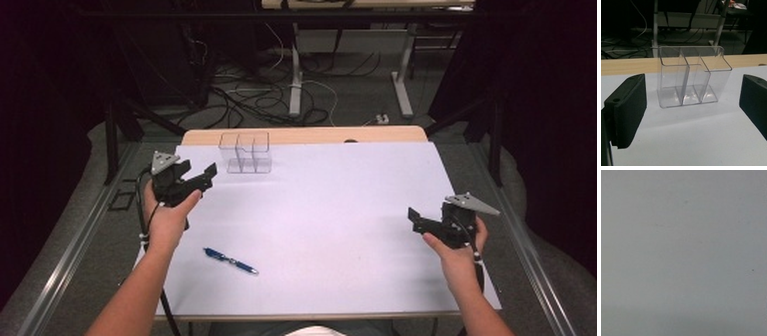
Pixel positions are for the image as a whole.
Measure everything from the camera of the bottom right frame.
Estimate depth: the surface at (x=652, y=311). Measure in mm. Format: JSON
Answer:
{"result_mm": 189}
So which is further, the surface at (x=718, y=199) or the surface at (x=666, y=231)? Format: JSON
Answer:
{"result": "surface at (x=718, y=199)"}
What depth does the camera see the surface at (x=703, y=253) at? Measure in mm. Format: JSON
Answer:
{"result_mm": 233}
